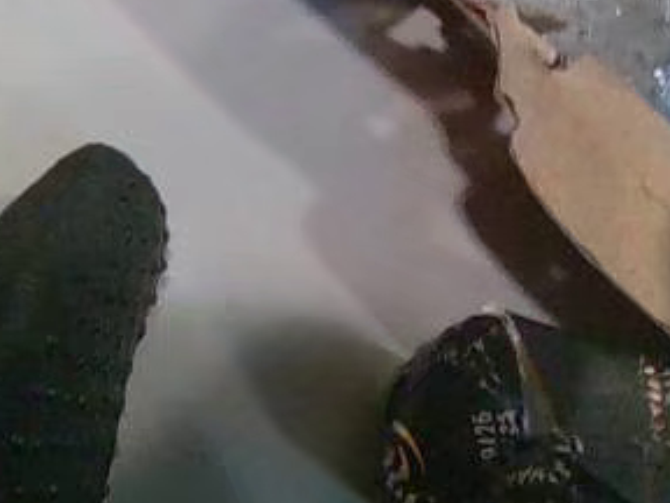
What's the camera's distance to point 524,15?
14.5 cm
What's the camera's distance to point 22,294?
7.4 cm
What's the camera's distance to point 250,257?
11.7 cm
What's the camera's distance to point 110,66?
12.0 cm
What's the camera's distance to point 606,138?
12.4 cm
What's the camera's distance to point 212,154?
12.2 cm
